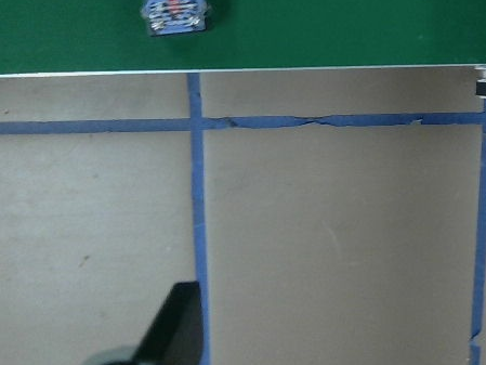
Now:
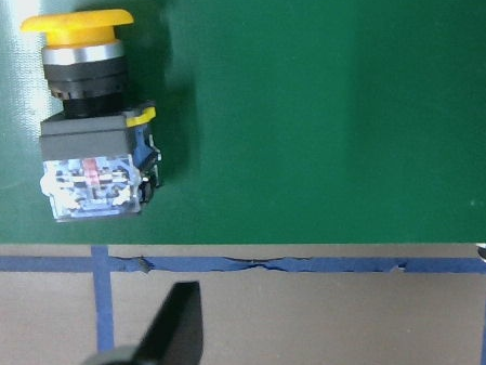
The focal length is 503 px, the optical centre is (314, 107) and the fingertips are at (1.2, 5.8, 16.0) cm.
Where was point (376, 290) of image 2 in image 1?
[400, 139]
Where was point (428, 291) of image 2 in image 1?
[438, 139]
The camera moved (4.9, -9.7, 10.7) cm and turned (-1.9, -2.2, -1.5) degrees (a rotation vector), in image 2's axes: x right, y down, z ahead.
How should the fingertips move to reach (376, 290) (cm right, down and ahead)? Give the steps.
Same point in image 1: (400, 139)
Lens distortion: small
Corrected for the turn = (400, 139) rotated by (1.9, 2.2, 1.5) degrees = (419, 125)
Parallax in y = 125 - 290 = -165 px
Pixels from centre = 125 - 107 = 18 px
Depth = (focal length * move down - pixels from centre * move ahead) / parallax = (503 * (-9.7) - 18 * 10.7) / (-165) = (-4879.1 - 192.6) / (-165) = -5071.7 / (-165) = 30.7 cm
Right of the camera = (x - centre x) * depth / focal length = (376 - 314) * 30.7 / 503 = 3.8 cm
Down from the camera = (y - centre y) * depth / focal length = (290 - 107) * 30.7 / 503 = 11.2 cm
From the fingertips = (right, down, depth) - fingertips = (3.8, 11.2, 30.7) - (1.2, 5.8, 16.0) = (2.6, 5.4, 14.7) cm
Between the fingers? no
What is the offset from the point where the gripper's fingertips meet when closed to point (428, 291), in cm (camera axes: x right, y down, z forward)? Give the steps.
Same point in image 1: (438, 139)
Lens distortion: small
Corrected for the turn = (438, 139) rotated by (1.9, 2.2, 1.5) degrees = (458, 126)
Parallax in y = 126 - 291 = -165 px
Pixels from centre = 126 - 107 = 19 px
Depth = (focal length * move down - pixels from centre * move ahead) / parallax = (503 * (-9.7) - 19 * 10.7) / (-165) = (-4879.1 - 203.3) / (-165) = -5082.4 / (-165) = 30.8 cm
Right of the camera = (x - centre x) * depth / focal length = (428 - 314) * 30.8 / 503 = 7.0 cm
Down from the camera = (y - centre y) * depth / focal length = (291 - 107) * 30.8 / 503 = 11.3 cm
From the fingertips = (right, down, depth) - fingertips = (7.0, 11.3, 30.8) - (1.2, 5.8, 16.0) = (5.8, 5.5, 14.8) cm
Between the fingers? no
